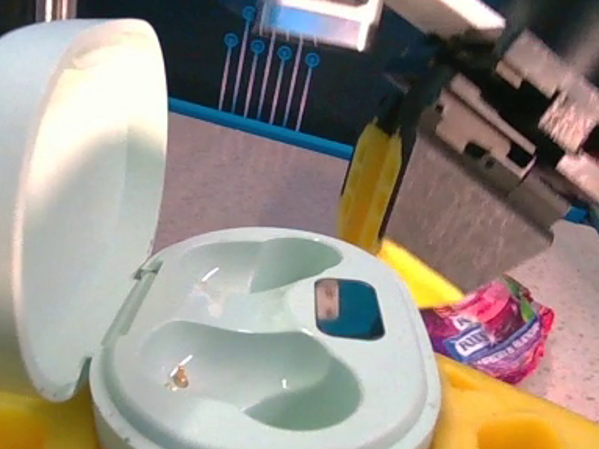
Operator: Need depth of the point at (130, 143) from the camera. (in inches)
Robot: Maybe 3.7 in.
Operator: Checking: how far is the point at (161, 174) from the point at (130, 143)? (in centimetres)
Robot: Approximately 0.8 cm.
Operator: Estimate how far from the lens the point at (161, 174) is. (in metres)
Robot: It's about 0.100 m away.
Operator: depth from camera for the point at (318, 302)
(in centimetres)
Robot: That's 7.9 cm.
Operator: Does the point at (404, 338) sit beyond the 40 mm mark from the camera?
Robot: yes
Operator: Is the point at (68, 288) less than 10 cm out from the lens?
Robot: yes
